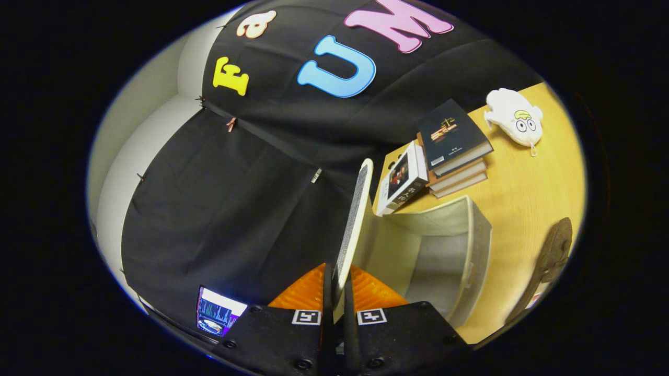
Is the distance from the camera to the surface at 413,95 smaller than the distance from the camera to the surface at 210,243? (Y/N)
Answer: Y
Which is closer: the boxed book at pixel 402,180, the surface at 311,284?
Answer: The surface at 311,284 is the nearer one.
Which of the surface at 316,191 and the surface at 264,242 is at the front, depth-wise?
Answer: The surface at 264,242 is in front.
